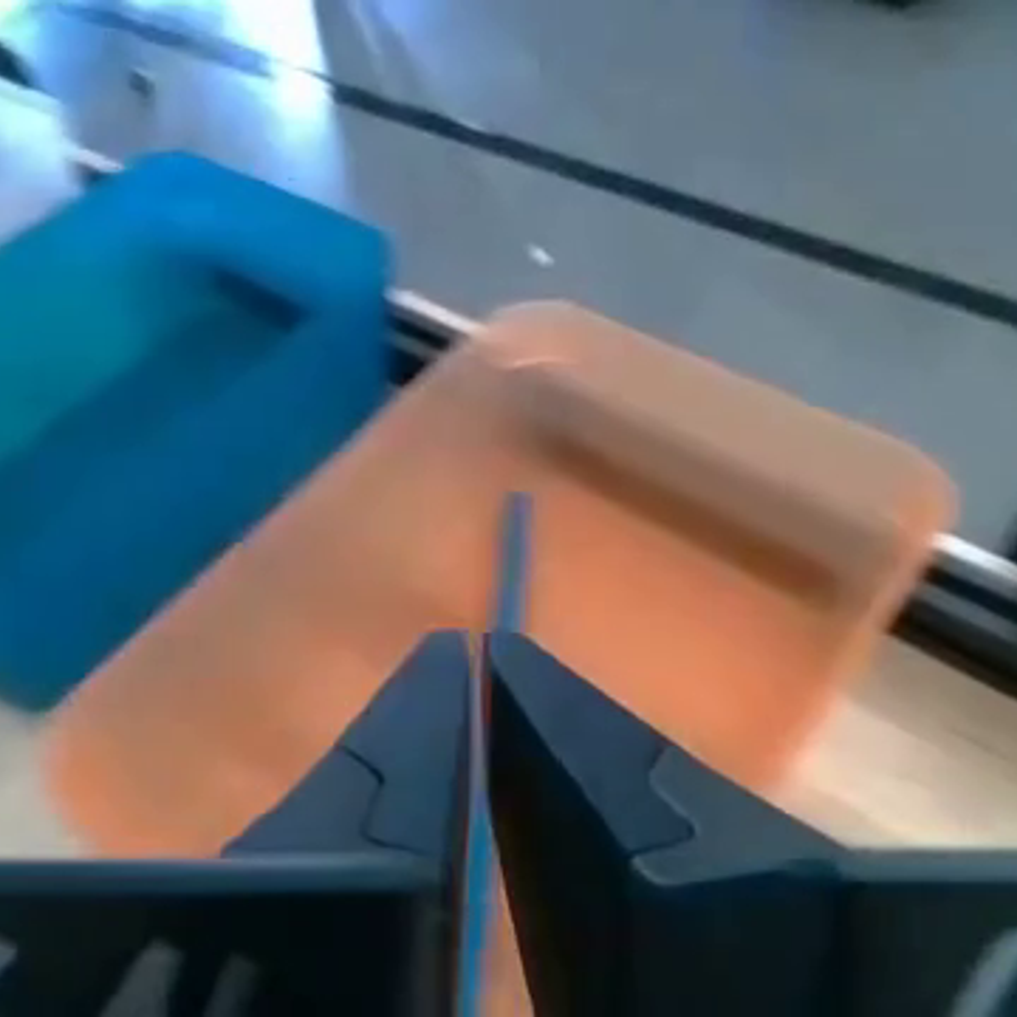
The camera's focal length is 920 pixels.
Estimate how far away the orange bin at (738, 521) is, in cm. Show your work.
Actual size ≈ 21.4 cm
Edge pixels: (174, 603), (951, 511)
Size in the image = sqrt((951 - 174)^2 + (603 - 511)^2) = 782 px
Distance from the camera = focal length * actual size / size in the image = 920 * 21.4 / 782 = 25.2 cm
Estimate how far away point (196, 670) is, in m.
0.28
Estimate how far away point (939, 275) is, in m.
1.43
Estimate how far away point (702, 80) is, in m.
1.87
